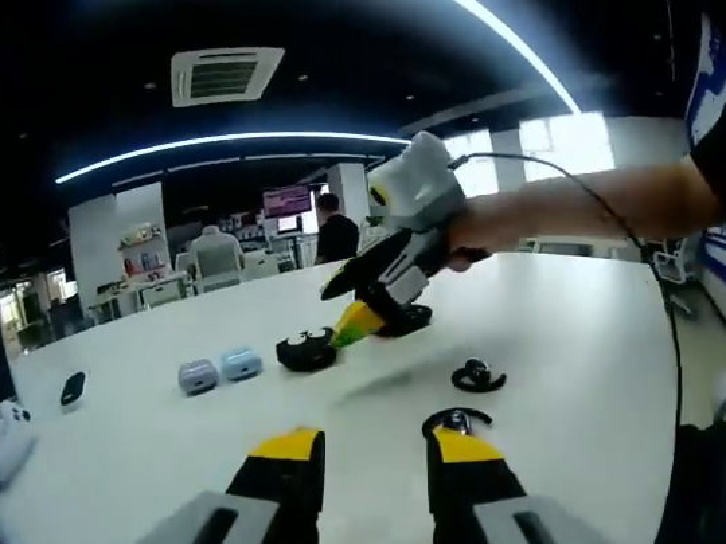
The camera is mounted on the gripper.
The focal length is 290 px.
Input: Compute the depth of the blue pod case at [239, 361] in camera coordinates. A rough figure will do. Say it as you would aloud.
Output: Eleven inches
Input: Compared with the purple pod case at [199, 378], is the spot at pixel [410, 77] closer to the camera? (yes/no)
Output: No
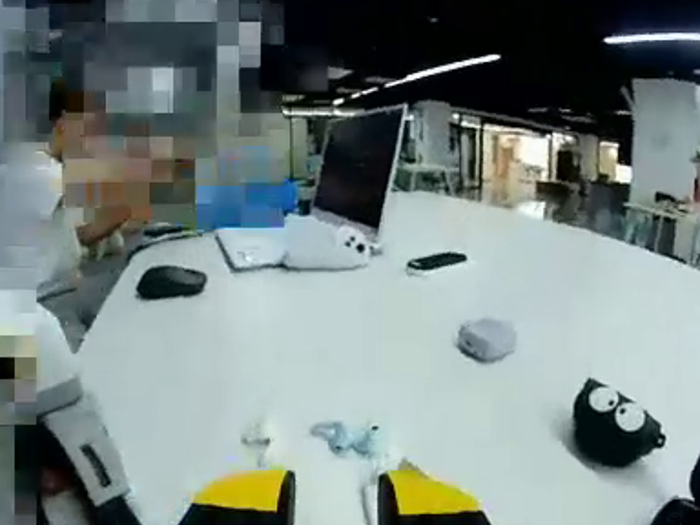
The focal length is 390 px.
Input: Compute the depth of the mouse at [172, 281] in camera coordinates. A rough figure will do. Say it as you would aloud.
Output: Eighteen inches
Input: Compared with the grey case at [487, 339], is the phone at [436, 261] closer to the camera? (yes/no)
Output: No
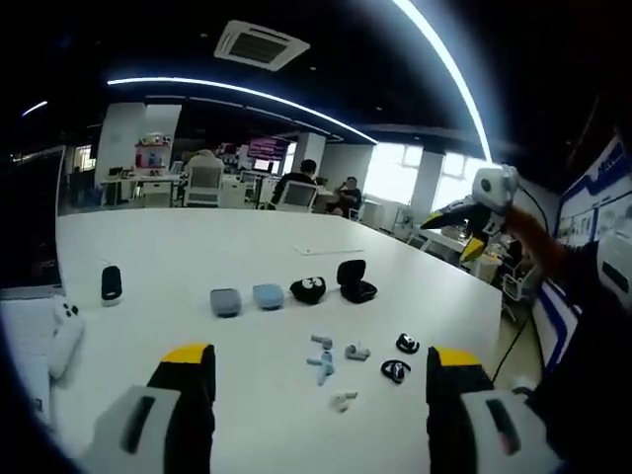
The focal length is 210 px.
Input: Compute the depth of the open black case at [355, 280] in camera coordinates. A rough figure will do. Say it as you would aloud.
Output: Eighteen inches
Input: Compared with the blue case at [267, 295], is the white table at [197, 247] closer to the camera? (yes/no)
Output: No
